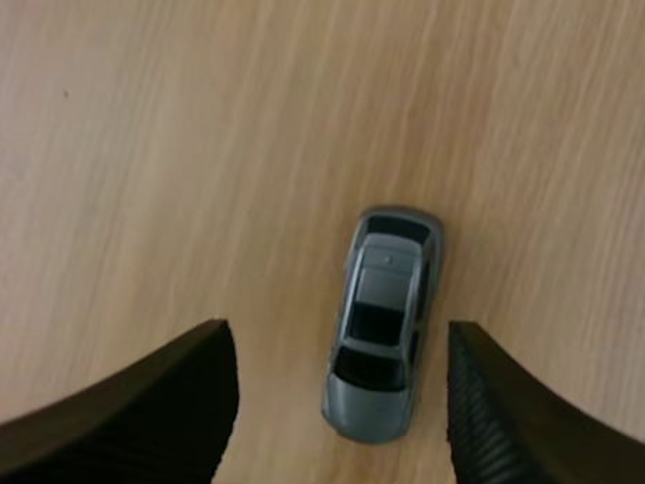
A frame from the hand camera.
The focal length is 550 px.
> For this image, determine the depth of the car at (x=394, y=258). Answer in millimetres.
151 mm
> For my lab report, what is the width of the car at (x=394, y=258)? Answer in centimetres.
2.4 cm
